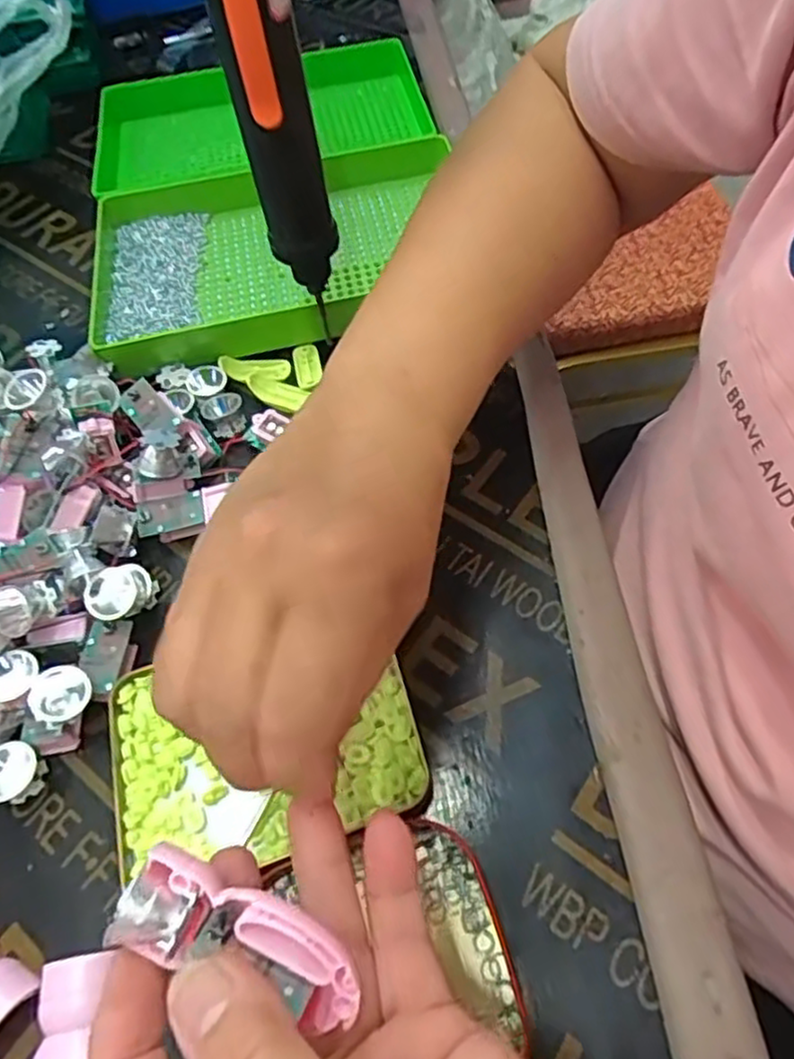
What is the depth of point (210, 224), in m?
0.503
